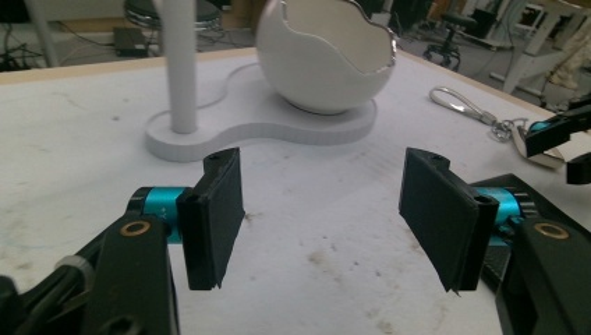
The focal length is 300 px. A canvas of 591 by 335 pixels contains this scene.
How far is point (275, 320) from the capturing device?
0.150 m

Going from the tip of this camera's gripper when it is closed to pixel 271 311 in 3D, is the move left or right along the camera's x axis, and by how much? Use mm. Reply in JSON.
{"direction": "left", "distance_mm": 22}

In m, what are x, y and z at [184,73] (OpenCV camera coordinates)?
(-0.078, -0.066, 0.211)

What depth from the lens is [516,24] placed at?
3299 millimetres

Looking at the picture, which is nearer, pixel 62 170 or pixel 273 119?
pixel 62 170

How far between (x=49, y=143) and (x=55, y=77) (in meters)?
0.114

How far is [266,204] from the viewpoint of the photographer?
0.211m

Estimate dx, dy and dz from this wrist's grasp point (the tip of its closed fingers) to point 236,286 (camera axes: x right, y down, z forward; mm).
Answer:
(-41, 56, 46)

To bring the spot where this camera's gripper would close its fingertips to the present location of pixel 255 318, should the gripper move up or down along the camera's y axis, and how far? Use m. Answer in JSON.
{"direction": "down", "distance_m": 0.067}

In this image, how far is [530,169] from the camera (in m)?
0.320

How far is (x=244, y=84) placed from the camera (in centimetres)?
32.7

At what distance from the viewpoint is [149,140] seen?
22.8cm

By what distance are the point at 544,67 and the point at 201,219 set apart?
10.322 feet

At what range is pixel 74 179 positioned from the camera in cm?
19.7

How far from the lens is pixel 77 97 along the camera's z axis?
0.900 ft

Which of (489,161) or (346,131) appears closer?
(346,131)

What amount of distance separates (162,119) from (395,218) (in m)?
0.198

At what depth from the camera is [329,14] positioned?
1.042ft

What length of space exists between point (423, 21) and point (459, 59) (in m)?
0.799

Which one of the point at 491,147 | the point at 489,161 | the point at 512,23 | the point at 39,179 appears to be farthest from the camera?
the point at 512,23

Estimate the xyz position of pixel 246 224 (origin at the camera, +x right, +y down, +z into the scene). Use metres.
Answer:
(-0.032, 0.036, 0.194)

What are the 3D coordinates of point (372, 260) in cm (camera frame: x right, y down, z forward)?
(4.8, 5.8, 18.9)

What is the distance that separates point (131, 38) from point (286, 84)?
215.1 cm

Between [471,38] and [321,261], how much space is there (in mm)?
4260

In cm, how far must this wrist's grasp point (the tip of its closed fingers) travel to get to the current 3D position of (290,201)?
10.5

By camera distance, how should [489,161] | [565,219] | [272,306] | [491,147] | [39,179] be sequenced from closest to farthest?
[272,306]
[39,179]
[565,219]
[489,161]
[491,147]

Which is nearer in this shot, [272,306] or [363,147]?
[272,306]
